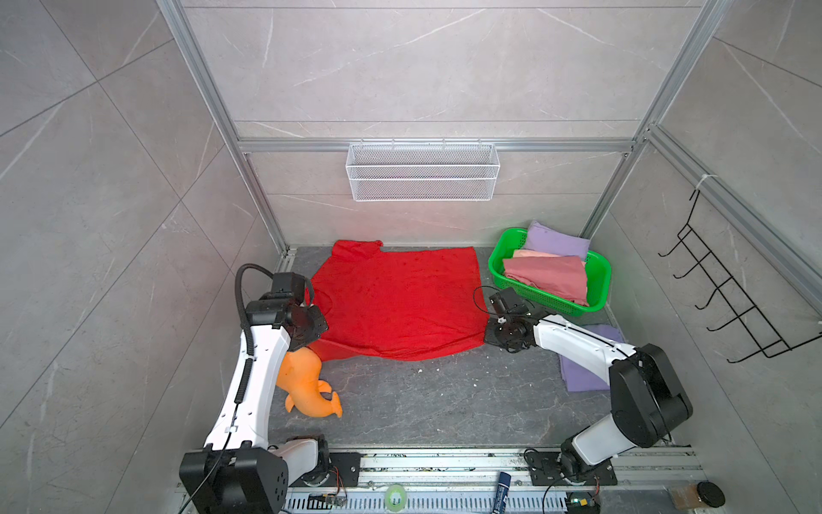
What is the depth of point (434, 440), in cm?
79.5
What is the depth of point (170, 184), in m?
0.705
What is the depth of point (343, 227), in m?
1.176
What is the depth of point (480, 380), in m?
0.897
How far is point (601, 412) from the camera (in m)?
0.836
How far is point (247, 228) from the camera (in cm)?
104.6
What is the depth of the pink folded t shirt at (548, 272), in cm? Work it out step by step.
Actual span ≈ 14.9 cm
Opposite edges: (545, 293), (552, 251)
Span in the image = √((552 − 545)² + (293 − 251)²) = 43 px
Focal length ≈ 310 px
Distance = focal length × actual span ÷ span in the image = 310 × 14.9 ÷ 43 = 107.4 cm
